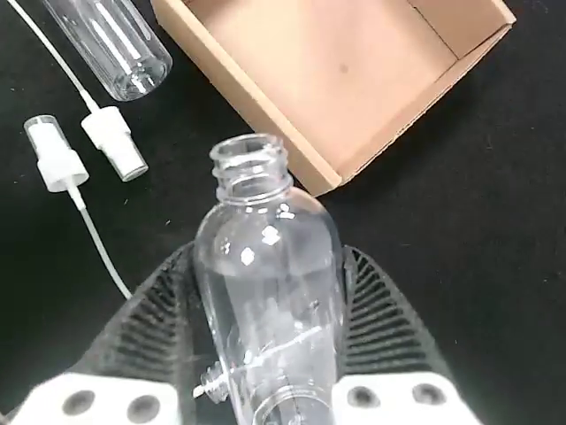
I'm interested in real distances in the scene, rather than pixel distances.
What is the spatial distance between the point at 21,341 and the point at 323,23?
280mm

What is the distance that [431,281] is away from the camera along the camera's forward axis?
0.888ft

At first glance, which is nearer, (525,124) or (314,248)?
(314,248)

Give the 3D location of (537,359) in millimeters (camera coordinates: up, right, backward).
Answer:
(-104, 177, -275)

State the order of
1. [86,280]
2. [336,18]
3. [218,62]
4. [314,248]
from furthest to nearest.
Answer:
[336,18]
[86,280]
[218,62]
[314,248]

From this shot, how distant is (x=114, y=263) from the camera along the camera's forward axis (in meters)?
0.247

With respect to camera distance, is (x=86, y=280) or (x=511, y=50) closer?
(x=86, y=280)

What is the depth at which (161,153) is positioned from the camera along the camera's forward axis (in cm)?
25.7

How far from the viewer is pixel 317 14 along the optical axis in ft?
0.928

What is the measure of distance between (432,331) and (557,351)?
0.308 ft

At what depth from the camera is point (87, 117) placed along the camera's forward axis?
0.235 metres

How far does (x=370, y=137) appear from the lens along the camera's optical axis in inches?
10.83

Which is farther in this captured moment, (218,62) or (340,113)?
(340,113)

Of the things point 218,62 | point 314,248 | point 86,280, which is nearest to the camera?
point 314,248

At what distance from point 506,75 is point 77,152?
0.982 ft

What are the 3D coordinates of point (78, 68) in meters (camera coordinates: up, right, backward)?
(0.087, -0.126, -0.255)

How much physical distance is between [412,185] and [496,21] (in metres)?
0.111

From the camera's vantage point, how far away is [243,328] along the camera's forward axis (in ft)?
0.371

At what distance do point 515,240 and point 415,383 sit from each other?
24.6 cm

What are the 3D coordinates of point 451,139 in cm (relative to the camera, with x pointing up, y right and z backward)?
(4.7, 12.1, -28.2)

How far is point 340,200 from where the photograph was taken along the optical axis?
26.8 centimetres

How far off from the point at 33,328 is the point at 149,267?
2.93 inches

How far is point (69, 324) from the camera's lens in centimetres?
24.1
